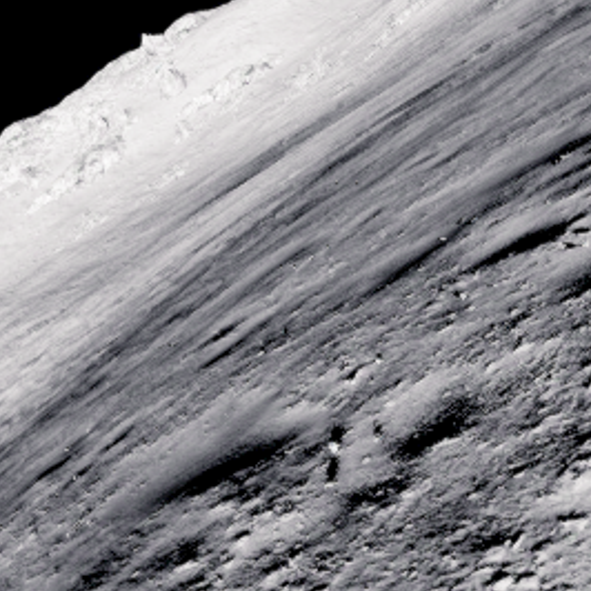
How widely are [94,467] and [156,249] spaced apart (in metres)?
25.6

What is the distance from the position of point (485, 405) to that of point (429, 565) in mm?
932

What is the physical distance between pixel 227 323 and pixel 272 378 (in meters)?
3.40

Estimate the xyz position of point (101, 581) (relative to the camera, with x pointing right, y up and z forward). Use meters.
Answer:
(-1.05, -1.53, 3.60)

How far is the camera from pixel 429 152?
10.7 m

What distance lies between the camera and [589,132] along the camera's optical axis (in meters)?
6.49

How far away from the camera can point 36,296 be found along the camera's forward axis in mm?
45652

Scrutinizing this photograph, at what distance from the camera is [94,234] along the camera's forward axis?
188 feet

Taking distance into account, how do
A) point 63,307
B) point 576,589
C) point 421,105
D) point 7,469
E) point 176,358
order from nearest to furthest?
point 576,589 → point 176,358 → point 7,469 → point 421,105 → point 63,307

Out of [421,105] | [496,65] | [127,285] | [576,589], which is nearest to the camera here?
[576,589]

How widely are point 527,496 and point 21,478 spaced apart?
7829mm

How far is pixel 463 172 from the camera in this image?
807 cm

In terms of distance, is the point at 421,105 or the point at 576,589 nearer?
the point at 576,589

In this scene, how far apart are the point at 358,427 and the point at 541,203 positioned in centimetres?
260

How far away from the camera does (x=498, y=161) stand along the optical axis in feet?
24.9

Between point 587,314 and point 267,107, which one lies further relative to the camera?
point 267,107

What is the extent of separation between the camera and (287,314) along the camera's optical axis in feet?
23.0

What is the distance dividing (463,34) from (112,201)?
114ft

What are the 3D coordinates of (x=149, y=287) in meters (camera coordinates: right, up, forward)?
(-4.80, 0.21, 22.52)

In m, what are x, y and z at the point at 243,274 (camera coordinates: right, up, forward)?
(-0.92, 0.31, 11.62)

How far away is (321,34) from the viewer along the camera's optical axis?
66.2 meters

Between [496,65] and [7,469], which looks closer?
[7,469]

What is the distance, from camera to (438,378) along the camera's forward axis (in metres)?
3.65
